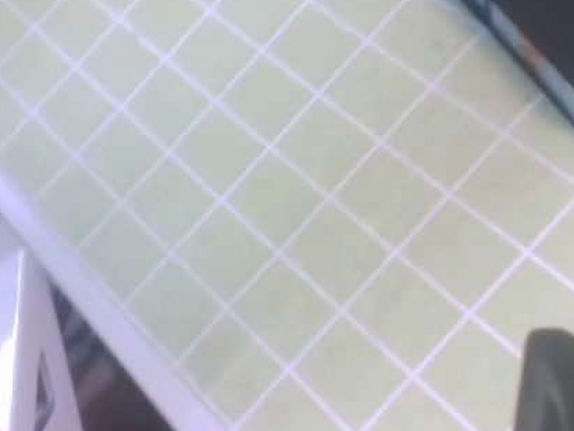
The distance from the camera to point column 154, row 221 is 48 centimetres.
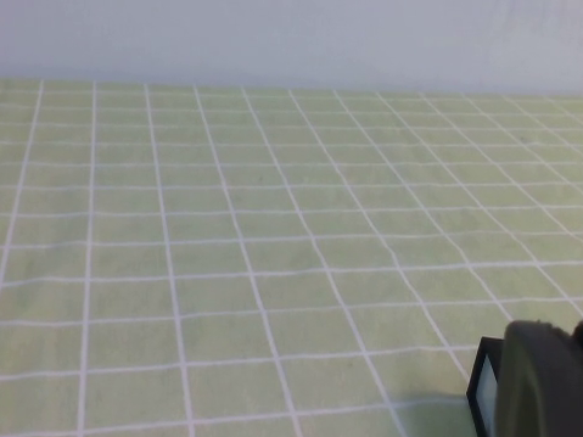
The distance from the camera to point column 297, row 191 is 58 centimetres.
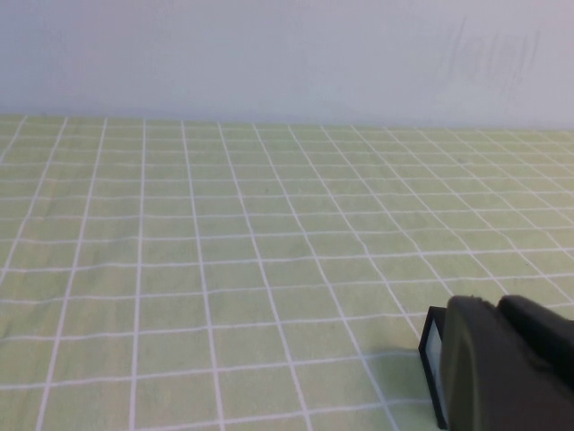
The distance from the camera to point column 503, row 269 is 47 centimetres.
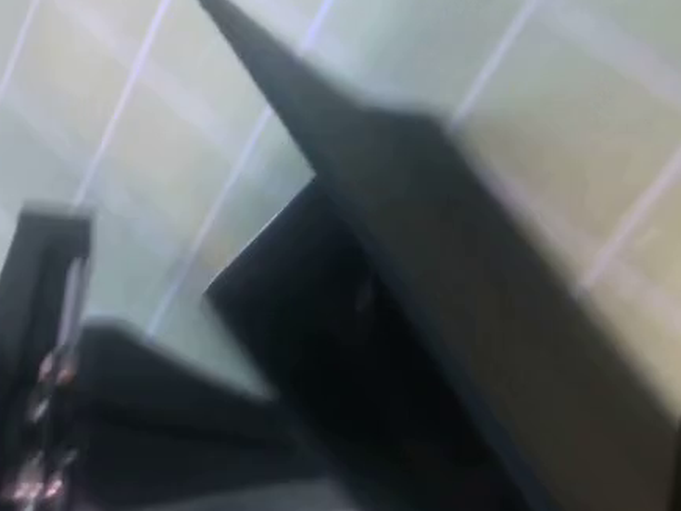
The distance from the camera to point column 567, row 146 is 22 centimetres.
